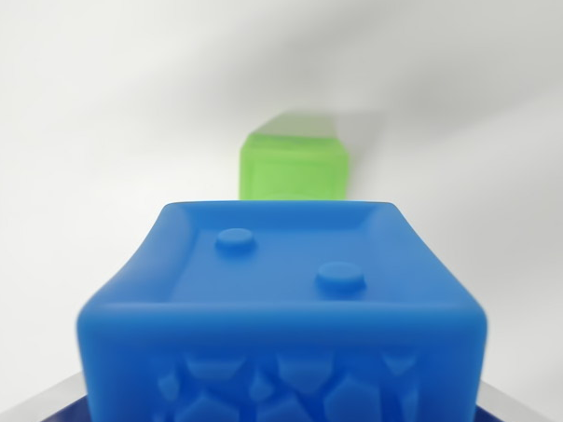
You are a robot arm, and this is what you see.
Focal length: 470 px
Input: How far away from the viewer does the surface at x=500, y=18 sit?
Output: ~25.9 cm
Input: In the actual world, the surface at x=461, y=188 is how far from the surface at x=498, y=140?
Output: ~3.4 cm
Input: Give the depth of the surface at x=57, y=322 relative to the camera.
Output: ~32.2 cm
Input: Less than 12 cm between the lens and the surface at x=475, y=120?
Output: no
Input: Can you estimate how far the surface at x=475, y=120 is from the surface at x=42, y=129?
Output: ~25.4 cm
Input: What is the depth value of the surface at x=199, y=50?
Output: ~26.8 cm
